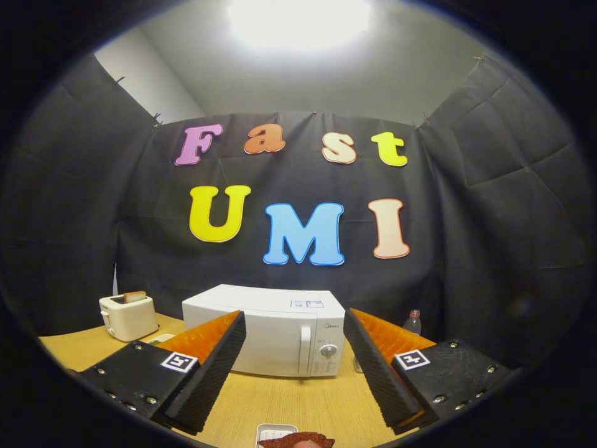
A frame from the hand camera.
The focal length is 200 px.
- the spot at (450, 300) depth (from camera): 0.551m.
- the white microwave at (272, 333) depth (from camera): 0.368m.
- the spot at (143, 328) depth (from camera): 0.458m.
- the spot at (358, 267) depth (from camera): 0.764m.
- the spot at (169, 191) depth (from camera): 0.886m.
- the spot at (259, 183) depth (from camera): 0.914m.
